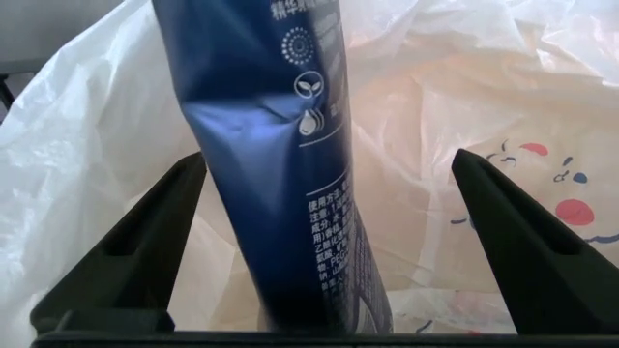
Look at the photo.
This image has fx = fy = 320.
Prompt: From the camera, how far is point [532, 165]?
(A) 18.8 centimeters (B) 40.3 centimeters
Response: A

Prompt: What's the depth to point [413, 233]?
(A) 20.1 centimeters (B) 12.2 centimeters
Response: A

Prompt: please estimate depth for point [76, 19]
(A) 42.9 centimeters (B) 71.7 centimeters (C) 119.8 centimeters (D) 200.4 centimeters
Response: A

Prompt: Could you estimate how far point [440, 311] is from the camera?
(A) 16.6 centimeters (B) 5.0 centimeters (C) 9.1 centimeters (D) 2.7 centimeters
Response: A

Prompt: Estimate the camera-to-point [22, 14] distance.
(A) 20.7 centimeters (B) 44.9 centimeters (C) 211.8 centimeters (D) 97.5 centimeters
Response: B

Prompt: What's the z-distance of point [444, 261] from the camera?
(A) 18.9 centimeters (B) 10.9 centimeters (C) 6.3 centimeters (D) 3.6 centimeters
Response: A

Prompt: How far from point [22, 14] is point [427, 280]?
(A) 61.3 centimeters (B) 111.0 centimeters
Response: A

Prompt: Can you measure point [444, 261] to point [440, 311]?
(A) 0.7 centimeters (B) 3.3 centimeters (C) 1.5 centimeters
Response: B

